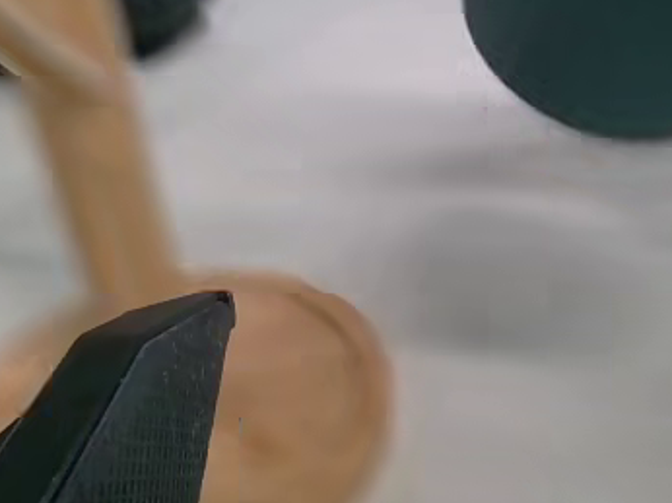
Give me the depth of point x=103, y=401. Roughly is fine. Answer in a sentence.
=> From where the picture was taken, point x=103, y=401 is about 7 centimetres away.
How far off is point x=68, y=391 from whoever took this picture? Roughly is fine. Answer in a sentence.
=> The camera is separated from point x=68, y=391 by 7 centimetres.
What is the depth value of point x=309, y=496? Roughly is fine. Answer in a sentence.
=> Point x=309, y=496 sits 20 centimetres from the camera.
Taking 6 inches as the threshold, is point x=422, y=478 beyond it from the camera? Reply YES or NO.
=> YES.
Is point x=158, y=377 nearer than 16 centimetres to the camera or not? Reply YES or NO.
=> YES.
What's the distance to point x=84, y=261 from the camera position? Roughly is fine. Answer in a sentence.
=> Along the camera's viewing axis, point x=84, y=261 is 19 centimetres out.
